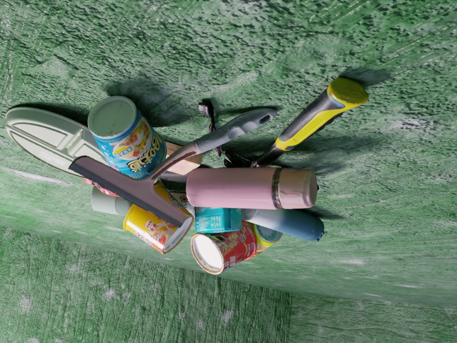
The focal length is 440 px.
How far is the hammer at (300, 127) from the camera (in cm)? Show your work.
Edge pixels: (229, 167), (360, 84)
Actual span across the line of sight ~ 21.8 cm
Apparent span = sqrt((360 - 229)**2 + (167 - 84)**2) = 155 px
Distance = focal length * actual span / apparent span = 440 * 21.8 / 155 = 61.9 cm
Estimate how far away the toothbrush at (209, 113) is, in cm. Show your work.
Edge pixels: (199, 102), (221, 155)
Actual span across the line of sight ~ 8.6 cm
Apparent span = sqrt((221 - 199)**2 + (155 - 102)**2) = 57 px
Distance = focal length * actual span / apparent span = 440 * 8.6 / 57 = 66.4 cm
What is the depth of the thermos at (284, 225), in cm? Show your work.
Edge pixels: (243, 208), (323, 234)
Actual span across the line of sight ~ 19.0 cm
Apparent span = sqrt((323 - 243)**2 + (234 - 208)**2) = 84 px
Distance = focal length * actual span / apparent span = 440 * 19.0 / 84 = 99.5 cm
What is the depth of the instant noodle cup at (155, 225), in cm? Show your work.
Edge pixels: (181, 193), (149, 245)
Actual span across the line of sight ~ 13.8 cm
Apparent span = sqrt((181 - 149)**2 + (245 - 193)**2) = 61 px
Distance = focal length * actual span / apparent span = 440 * 13.8 / 61 = 99.5 cm
